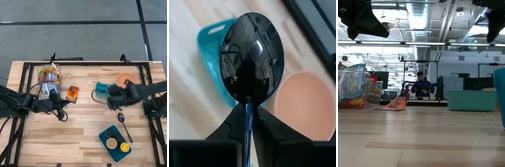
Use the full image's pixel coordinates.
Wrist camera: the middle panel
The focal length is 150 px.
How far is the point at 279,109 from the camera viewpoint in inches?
10.84

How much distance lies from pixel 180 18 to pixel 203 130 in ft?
0.73

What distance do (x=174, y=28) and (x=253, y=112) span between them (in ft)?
0.89

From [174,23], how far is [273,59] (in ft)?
0.88

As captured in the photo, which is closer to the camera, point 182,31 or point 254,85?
point 254,85

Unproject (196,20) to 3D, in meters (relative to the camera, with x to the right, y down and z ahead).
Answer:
(-0.116, -0.129, 0.298)

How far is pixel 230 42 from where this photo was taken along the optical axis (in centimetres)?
8.7

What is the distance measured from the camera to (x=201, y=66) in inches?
11.40

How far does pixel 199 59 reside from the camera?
0.29m

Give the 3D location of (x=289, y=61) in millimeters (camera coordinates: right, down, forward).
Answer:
(92, -54, 389)

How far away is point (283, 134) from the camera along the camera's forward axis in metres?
0.06

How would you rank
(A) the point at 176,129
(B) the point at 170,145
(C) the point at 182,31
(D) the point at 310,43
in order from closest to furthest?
1. (B) the point at 170,145
2. (A) the point at 176,129
3. (C) the point at 182,31
4. (D) the point at 310,43

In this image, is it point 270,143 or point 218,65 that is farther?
point 218,65

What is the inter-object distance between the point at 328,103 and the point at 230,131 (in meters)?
0.31

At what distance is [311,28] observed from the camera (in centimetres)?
41.7

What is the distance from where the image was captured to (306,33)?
0.42 meters

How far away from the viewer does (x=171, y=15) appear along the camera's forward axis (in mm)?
277
